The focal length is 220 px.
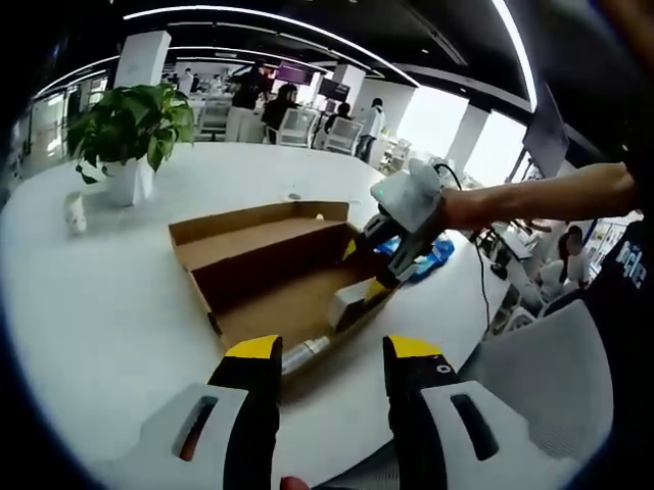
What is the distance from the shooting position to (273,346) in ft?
0.31

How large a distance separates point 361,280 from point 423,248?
16.8cm

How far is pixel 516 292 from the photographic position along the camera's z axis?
1.60m

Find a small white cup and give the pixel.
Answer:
[74,213]

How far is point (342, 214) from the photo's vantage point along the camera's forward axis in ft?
1.37

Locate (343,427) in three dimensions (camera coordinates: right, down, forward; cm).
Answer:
(1.1, 22.8, 19.4)

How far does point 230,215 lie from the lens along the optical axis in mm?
378

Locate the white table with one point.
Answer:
(92, 297)

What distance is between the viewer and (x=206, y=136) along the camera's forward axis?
8.041ft

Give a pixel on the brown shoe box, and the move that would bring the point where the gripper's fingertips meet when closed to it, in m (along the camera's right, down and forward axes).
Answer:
[267, 266], offset (-0.098, -0.015, 0.183)

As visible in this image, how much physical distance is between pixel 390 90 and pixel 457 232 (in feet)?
20.57

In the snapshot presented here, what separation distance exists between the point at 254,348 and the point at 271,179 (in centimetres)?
66.3

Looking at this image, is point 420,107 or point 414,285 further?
point 420,107

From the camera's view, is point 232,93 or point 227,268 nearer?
point 227,268

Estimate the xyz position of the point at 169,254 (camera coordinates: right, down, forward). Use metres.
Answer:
(-0.299, 0.021, 0.305)

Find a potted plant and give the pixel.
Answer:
[127,133]

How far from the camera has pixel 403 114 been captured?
5.00 metres

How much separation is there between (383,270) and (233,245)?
21.9cm

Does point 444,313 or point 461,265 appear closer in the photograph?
point 444,313

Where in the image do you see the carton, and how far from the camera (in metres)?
(351, 302), 0.273 metres

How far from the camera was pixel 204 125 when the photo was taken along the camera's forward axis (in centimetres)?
229.1

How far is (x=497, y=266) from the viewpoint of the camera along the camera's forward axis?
2.232 ft
